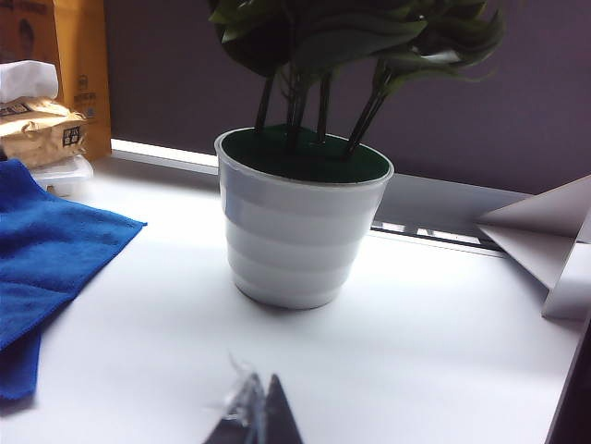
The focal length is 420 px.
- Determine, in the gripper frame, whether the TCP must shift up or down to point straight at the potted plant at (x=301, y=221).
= down
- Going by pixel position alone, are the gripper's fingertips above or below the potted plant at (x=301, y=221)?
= below
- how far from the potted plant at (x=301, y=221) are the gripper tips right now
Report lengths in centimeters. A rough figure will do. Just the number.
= 24
